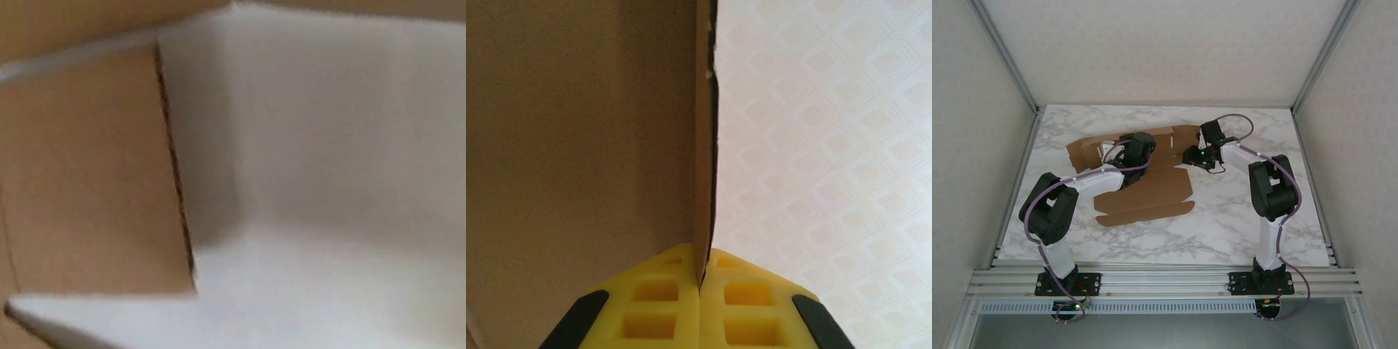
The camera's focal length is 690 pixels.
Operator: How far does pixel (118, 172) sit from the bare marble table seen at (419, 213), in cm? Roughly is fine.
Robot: Best guess: 6cm.
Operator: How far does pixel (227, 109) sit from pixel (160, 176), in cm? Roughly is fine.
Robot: Best guess: 2cm.
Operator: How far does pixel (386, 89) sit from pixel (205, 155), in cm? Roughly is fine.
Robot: Best guess: 3cm.
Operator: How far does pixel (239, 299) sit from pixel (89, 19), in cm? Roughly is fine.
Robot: Best guess: 6cm.
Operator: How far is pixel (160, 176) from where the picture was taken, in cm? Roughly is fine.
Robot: Pixel (160, 176) sits about 13cm away.
